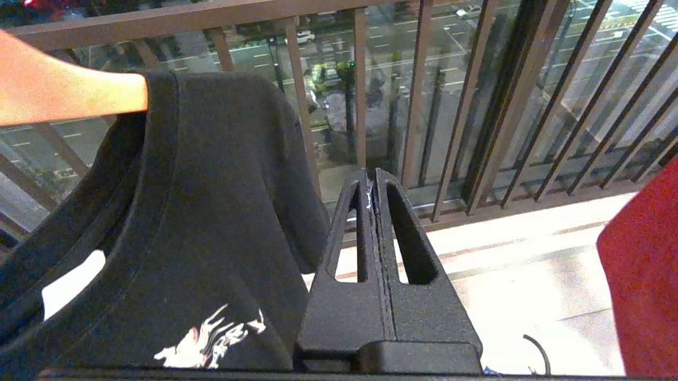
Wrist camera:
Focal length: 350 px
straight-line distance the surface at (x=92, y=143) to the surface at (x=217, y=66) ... 36.9 cm
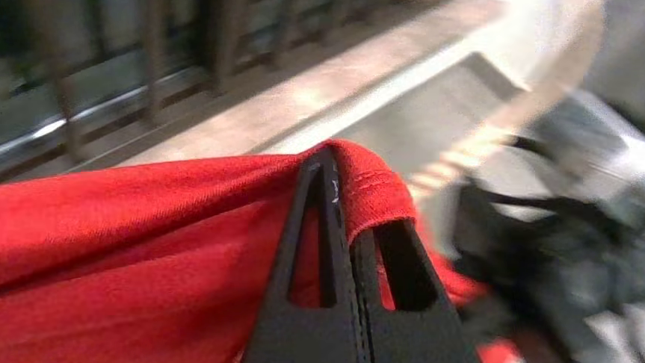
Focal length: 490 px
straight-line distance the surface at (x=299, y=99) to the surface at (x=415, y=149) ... 55.3 cm
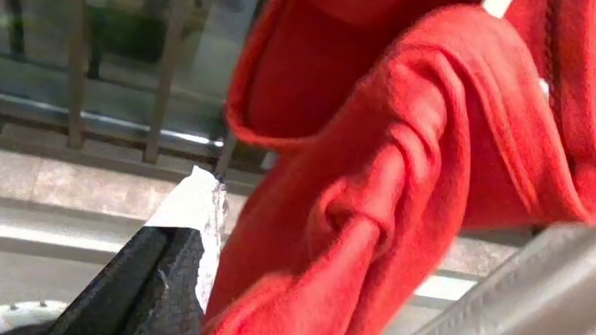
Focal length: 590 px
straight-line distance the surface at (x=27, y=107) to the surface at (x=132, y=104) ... 17.1 cm
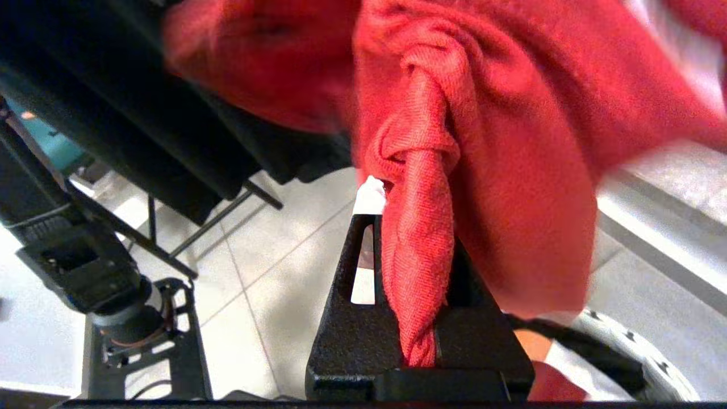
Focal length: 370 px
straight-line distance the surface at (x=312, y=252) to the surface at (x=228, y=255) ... 34.8 cm
